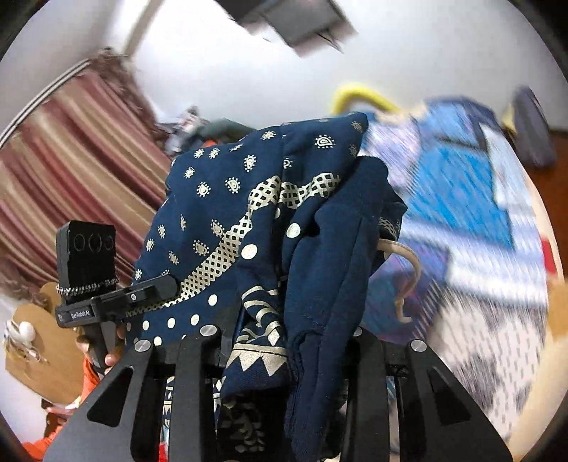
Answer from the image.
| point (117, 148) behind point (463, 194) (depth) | 108 cm |
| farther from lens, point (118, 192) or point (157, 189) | Point (157, 189) |
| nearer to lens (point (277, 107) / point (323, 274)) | Point (323, 274) |
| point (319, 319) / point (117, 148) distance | 204 cm |
